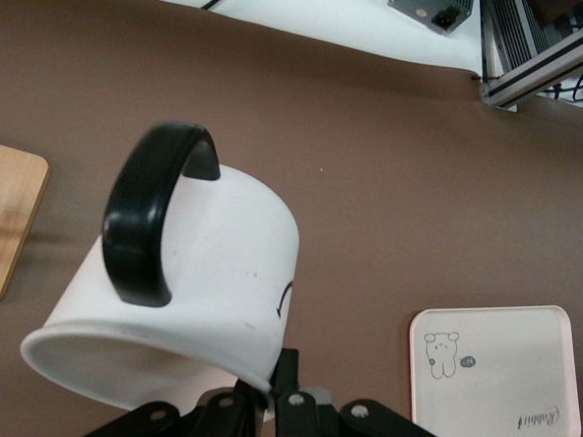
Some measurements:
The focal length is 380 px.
Less than 1 metre from the camera: is that where the spot at pixel (525, 77) is? Yes
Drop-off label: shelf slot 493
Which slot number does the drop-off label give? Slot 493
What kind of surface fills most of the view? A plain brown surface.
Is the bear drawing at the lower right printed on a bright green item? No, it's on a pale, whitish item.
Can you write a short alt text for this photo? A robot gripper at a tilted white mug with a black handle, above a brown surface.
